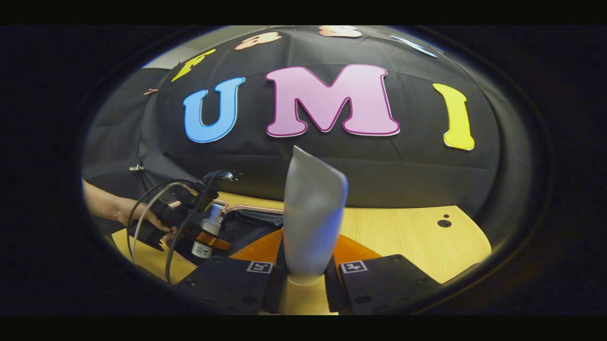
(1) Is the pale tube @ <310, 213> nearer than 100 millimeters to the camera or not?
Solution: yes
(2) Which is at less depth: the point at <203, 151> or the point at <390, 161>?
Solution: the point at <390, 161>
(3) camera to the point at <261, 160> longer than camera to the point at <405, 110>?
Solution: yes
(4) I want to know how far the point at <203, 151> is from the point at <405, 110>.
Solution: 767 millimeters
(5) How far back from the lens is the point at <395, 196>?
Solution: 438 millimeters
(6) how far is the point at <284, 122> from the pale tube @ <310, 213> in real life
Solution: 374 millimeters
(7) Work out how far the point at <284, 122> is from the camera's viewpoint.
Solution: 376 millimeters
(8) How far does the point at <218, 121> lie from the point of view of this shot?
Solution: 398 millimeters
